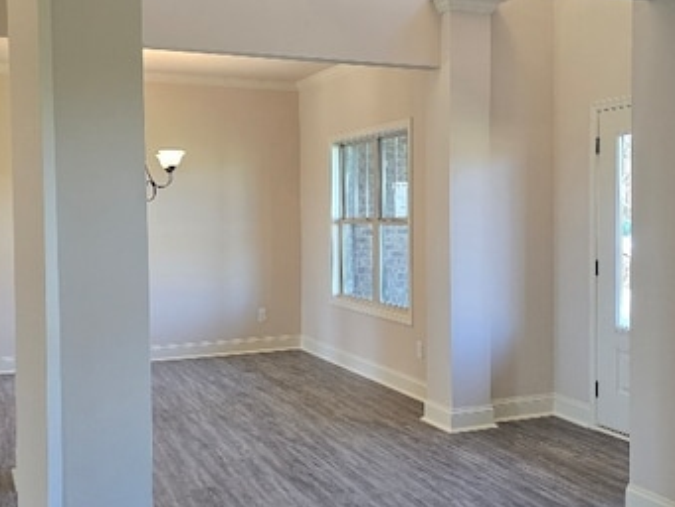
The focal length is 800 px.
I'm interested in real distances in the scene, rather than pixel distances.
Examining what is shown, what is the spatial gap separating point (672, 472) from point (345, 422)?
249 centimetres

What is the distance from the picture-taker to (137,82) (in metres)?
2.59

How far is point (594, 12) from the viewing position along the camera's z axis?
5215 mm

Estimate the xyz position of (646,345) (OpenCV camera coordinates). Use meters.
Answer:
(1.43, 0.43, 3.68)

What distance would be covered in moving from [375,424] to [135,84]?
350 centimetres

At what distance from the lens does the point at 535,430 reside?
210 inches

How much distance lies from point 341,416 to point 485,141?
7.14 ft

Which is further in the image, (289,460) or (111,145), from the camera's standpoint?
(289,460)

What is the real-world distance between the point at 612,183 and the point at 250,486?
2926mm

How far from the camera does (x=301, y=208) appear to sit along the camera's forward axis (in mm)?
8425

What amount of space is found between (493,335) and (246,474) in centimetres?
200

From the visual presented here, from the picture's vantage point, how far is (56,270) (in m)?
2.51

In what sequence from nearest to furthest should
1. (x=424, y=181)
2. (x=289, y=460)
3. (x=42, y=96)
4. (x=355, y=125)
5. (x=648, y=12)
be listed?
(x=42, y=96)
(x=648, y=12)
(x=289, y=460)
(x=424, y=181)
(x=355, y=125)

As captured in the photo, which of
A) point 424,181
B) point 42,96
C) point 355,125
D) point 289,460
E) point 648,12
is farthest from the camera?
point 355,125

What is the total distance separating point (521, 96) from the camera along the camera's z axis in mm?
5572

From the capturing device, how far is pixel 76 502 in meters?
2.58

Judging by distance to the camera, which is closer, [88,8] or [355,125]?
[88,8]

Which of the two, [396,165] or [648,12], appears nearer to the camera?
[648,12]

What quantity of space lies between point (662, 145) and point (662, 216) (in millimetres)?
320

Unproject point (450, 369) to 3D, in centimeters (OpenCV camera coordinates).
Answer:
(76, 77, 537)

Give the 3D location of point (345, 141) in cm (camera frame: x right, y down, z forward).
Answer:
(8, -103, 738)

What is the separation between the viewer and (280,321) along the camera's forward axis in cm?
843

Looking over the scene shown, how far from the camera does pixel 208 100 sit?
8.01m
